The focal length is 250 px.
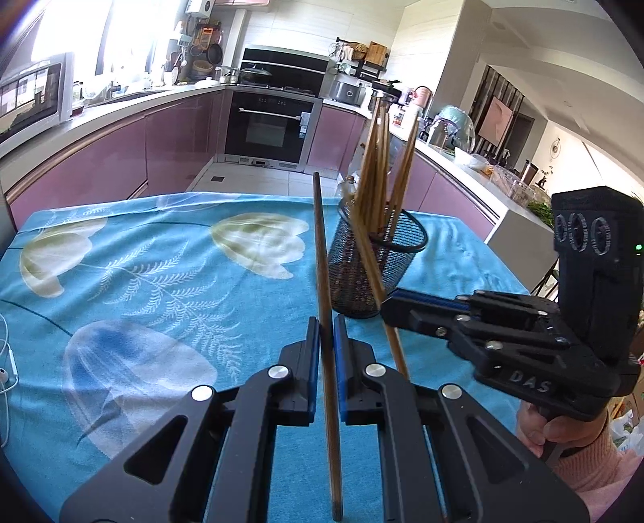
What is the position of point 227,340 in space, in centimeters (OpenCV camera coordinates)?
(-8.1, 6.8, 18.9)

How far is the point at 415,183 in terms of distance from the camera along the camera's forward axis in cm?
108.5

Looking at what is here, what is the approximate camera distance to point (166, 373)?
0.483 ft

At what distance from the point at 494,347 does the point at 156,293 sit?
0.851 feet

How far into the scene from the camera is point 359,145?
1.96 metres

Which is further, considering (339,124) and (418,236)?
(339,124)

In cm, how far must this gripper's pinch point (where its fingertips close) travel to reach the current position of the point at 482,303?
10.1

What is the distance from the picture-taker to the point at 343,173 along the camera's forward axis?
7.556ft

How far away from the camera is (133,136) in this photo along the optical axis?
63.5cm

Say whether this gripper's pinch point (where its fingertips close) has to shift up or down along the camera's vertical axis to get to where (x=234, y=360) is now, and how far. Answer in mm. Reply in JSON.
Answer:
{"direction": "down", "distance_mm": 46}

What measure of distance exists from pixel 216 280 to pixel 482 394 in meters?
0.31

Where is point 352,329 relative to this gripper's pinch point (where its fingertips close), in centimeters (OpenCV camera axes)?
(2.8, 3.3, 10.3)

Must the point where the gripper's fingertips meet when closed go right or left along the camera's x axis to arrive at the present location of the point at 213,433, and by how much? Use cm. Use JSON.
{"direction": "left", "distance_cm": 3.3}

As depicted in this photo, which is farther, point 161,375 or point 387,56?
point 387,56

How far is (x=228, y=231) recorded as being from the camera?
0.958ft

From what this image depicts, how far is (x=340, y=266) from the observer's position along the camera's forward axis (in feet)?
0.73

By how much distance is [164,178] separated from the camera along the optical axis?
1063mm

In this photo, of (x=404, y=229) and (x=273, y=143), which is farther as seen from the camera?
(x=273, y=143)

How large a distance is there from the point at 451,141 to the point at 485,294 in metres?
1.62

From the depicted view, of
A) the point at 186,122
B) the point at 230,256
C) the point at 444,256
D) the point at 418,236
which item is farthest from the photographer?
the point at 186,122

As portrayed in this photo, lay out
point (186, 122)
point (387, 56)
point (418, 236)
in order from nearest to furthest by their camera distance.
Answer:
1. point (418, 236)
2. point (186, 122)
3. point (387, 56)

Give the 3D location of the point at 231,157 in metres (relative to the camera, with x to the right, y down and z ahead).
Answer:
(-0.894, -0.979, 2.120)

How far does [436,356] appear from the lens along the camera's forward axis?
228 mm

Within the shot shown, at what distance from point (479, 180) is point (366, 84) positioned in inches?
86.36

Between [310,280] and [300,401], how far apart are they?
0.20 metres

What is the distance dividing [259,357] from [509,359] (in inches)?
6.89

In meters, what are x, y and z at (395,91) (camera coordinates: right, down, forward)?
(0.571, -1.351, 1.602)
